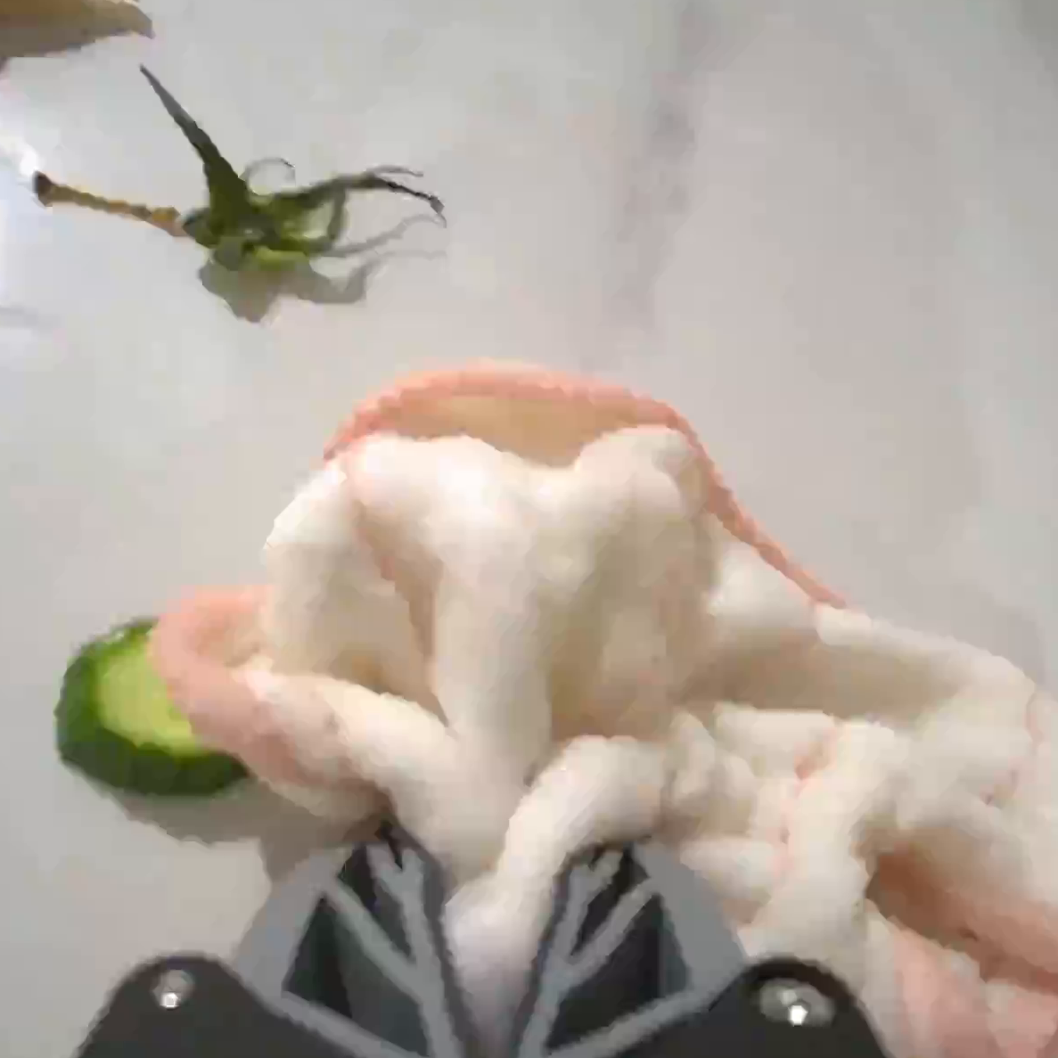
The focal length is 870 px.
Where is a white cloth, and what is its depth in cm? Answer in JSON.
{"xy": [614, 666], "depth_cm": 10.4}
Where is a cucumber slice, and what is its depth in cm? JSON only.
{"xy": [134, 713], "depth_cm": 10.7}
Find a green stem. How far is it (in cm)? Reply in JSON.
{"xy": [256, 218], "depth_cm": 15.3}
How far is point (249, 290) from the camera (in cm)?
15.2
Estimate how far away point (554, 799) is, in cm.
9.4
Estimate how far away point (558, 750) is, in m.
0.100
